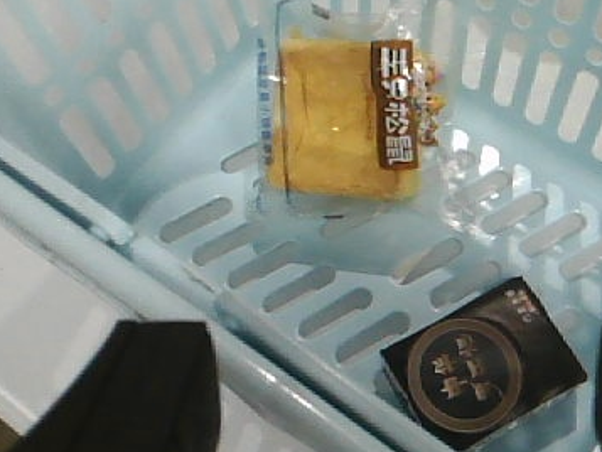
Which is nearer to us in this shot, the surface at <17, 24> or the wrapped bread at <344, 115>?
The surface at <17, 24>
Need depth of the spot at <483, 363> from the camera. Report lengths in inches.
14.1 in
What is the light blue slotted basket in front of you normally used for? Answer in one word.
Storage
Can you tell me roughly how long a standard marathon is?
A standard marathon is about 42.2 kilometres long.
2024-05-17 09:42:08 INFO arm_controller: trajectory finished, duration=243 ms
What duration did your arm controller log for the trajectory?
243 ms
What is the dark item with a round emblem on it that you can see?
A small black package
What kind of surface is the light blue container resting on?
It is resting on a pale, whitish surface.
